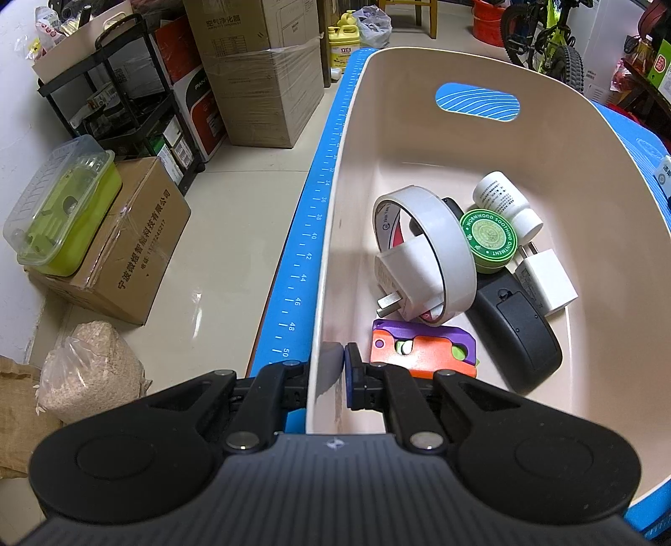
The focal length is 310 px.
The 3D distance between pixel (521, 211) and pixel (373, 195) comes to 4.9 inches.
The vector from pixel (277, 14) to pixel (498, 227) has a length of 31.9 inches.
Of pixel (498, 227) and pixel (373, 195), the one sitting further away is pixel (373, 195).
